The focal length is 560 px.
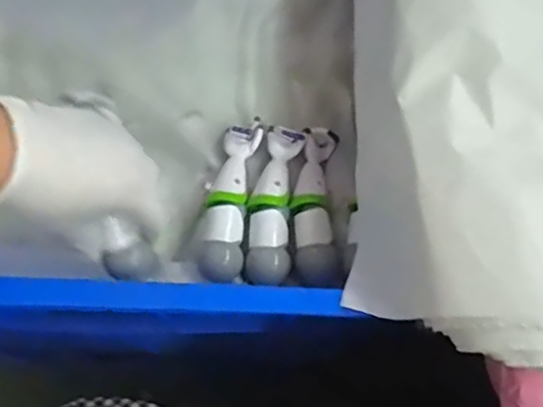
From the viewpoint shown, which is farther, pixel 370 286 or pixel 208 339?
pixel 208 339

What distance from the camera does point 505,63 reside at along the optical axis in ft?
1.281

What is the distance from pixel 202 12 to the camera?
514 millimetres

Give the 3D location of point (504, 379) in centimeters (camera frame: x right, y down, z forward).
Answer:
(13.8, 10.4, 32.8)

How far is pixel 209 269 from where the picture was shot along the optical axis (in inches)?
17.39

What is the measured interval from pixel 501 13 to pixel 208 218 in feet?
0.887

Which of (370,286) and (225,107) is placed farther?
(225,107)

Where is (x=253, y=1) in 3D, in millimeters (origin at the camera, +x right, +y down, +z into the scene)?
(-17, -190, 532)

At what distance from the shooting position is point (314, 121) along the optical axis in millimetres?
514

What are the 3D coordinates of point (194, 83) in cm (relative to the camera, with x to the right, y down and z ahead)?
(-6.7, -10.5, 50.2)

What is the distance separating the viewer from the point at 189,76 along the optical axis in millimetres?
502

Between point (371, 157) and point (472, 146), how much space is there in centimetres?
7.4

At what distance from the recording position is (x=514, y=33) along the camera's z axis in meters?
0.397

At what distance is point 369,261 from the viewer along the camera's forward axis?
0.392 m

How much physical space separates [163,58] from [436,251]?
0.959ft

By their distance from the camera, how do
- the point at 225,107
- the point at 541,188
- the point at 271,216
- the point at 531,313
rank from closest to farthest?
the point at 531,313 < the point at 541,188 < the point at 271,216 < the point at 225,107

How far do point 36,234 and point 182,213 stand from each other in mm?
114

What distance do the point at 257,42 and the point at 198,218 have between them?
17.7cm

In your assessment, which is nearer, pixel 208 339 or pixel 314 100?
pixel 314 100

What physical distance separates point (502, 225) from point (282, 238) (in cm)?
17.6

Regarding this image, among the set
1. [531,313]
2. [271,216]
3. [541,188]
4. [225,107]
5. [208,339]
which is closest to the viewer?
[531,313]

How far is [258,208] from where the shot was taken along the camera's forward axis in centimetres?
46.4

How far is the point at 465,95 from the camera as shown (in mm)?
385
